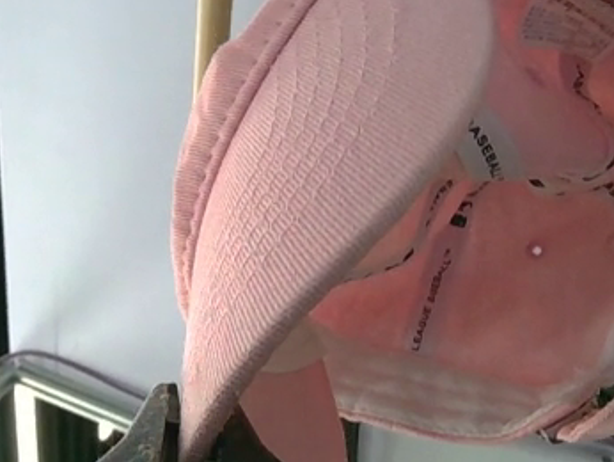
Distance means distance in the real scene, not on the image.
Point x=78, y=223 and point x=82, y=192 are 0.046 meters apart.
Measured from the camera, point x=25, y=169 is 0.895 meters away.
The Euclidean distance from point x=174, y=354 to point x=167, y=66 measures 0.385 meters.
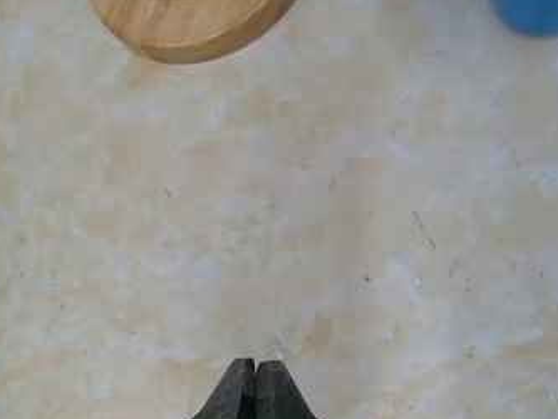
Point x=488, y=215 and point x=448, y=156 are 0.039 meters apart.
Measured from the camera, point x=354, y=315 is 0.342 meters away.
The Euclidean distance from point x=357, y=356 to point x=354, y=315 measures 0.021 meters.
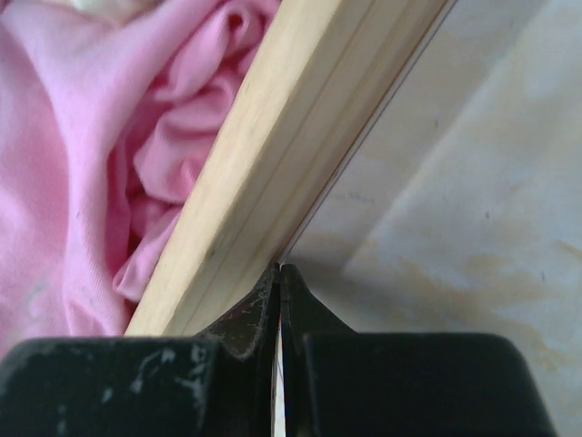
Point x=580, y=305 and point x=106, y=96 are 0.176 meters apart.
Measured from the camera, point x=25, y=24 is 0.160 meters away.
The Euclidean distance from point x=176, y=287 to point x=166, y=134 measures 0.063 meters.
